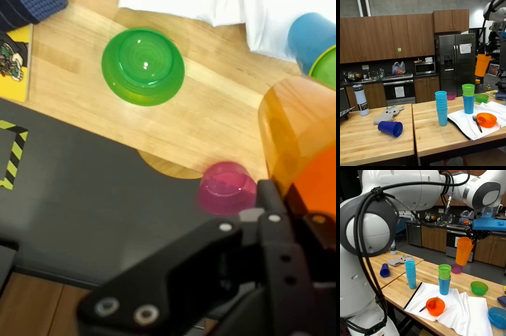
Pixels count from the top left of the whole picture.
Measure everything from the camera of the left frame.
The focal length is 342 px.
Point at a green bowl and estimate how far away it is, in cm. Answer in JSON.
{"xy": [143, 66], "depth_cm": 53.2}
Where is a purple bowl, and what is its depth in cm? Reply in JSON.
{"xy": [227, 189], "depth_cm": 70.1}
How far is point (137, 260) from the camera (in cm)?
237.4
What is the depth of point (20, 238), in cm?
216.6
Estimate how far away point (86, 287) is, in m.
2.436
